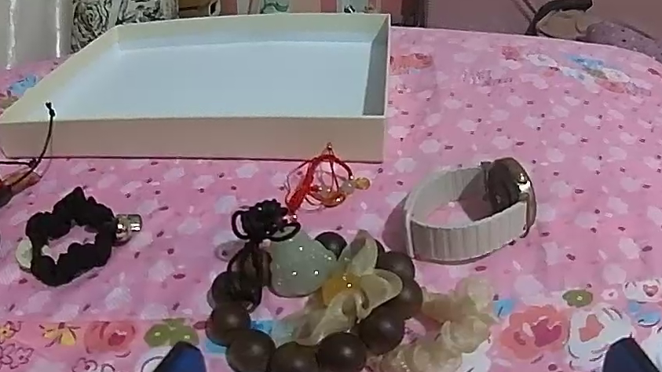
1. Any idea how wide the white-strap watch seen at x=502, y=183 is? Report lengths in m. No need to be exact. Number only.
0.07
